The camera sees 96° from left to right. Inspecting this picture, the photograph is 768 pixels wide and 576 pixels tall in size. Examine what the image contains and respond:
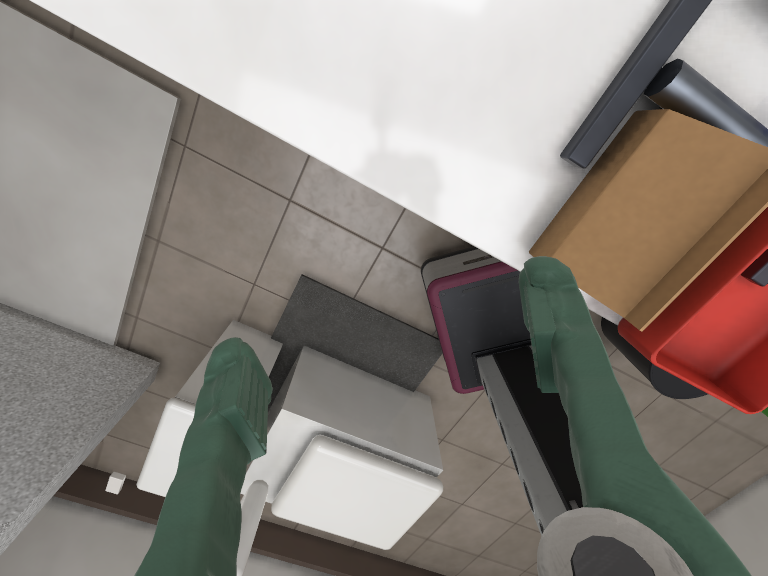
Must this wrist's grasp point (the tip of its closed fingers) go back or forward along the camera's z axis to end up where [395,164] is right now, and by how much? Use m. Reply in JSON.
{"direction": "forward", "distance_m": 0.102}

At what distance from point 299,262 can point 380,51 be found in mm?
1017

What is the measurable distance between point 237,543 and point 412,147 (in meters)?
0.222

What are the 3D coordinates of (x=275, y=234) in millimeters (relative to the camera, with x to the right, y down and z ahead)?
(-355, -175, 1142)

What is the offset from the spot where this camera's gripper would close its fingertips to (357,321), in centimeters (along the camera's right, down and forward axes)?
(-9.7, 10.5, 113.0)

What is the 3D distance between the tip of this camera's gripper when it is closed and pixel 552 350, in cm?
6.2

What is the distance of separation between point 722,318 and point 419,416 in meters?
1.118

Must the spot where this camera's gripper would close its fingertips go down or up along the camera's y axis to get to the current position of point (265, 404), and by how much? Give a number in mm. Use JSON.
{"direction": "down", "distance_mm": 26}

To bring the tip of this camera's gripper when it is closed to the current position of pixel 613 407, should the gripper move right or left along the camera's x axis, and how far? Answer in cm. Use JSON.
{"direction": "right", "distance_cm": 4.3}

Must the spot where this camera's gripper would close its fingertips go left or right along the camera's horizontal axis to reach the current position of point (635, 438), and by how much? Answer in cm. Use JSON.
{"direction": "right", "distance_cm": 4.3}

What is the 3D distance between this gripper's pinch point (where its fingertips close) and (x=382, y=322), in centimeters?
113.8

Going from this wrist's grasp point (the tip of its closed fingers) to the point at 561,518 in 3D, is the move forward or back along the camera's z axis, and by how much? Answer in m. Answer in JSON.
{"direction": "back", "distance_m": 0.084}

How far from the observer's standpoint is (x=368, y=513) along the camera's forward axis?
1130 millimetres

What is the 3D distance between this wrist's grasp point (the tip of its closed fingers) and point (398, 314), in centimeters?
114.3

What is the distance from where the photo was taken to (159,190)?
107.9 cm

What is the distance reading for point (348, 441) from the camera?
1074 mm

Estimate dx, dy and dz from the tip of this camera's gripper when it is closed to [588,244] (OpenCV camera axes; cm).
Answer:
(12.9, -4.4, 8.7)

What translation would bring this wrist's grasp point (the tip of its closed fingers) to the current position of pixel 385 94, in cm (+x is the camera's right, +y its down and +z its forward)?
(0.0, -13.8, 8.5)

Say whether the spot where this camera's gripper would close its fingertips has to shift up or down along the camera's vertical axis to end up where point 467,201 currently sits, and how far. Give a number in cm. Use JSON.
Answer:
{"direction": "up", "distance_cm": 7.8}

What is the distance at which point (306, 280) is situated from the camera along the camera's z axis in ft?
3.916
